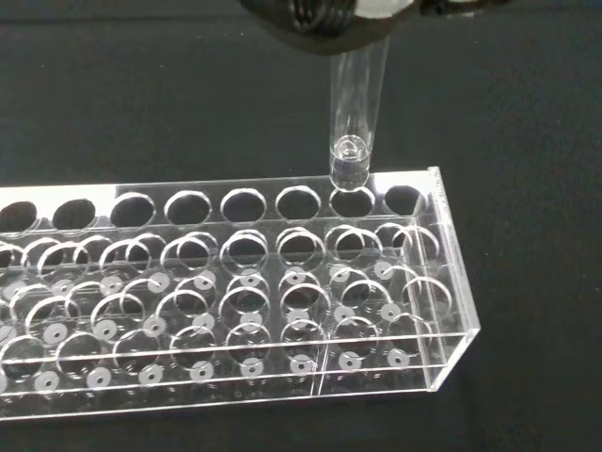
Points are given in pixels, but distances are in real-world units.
How far is point <568, 174> located from point <543, 375>?
Answer: ~0.136 m
How far is point <250, 320> located from point <375, 429>?
Answer: ~0.078 m
How far is point <446, 407> located from point <402, 330>?
Answer: ~0.042 m
Depth to point <375, 429>, please.
Answer: ~0.271 m
Compute the depth of point <402, 330> in camera coordinates.
Answer: ~0.278 m
please estimate depth for point <568, 174>
Answer: ~0.360 m
what depth is point <543, 375> at
Answer: ~0.288 m
